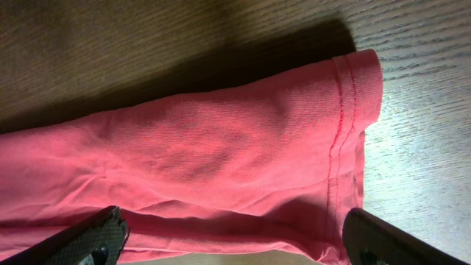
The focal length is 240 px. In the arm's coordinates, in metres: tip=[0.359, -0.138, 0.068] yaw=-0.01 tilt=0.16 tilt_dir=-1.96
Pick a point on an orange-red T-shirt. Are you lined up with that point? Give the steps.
Orange-red T-shirt: pixel (220, 162)
Spot straight below the gripper: (238, 149)
Error right in the picture ≈ -0.011 m
Error up in the picture ≈ -0.010 m
Picture right, in the arm's axes = (cos(yaw), sin(yaw)) = (cos(-0.01), sin(-0.01)) = (1.000, -0.010)
Picture up, in the arm's axes = (-sin(yaw), cos(yaw)) = (0.010, 1.000)
Move = error right * picture right + error up * picture up = -0.011 * (1.000, -0.010) + (-0.010) * (0.010, 1.000) = (-0.011, -0.010) m
Goal = tip + move = (0.359, -0.138) + (-0.011, -0.010) = (0.348, -0.148) m
Length of the move = sqrt((-0.011)^2 + (-0.010)^2) = 0.015 m
Lined up (within 0.02 m)? 0.015 < 0.02, so yes
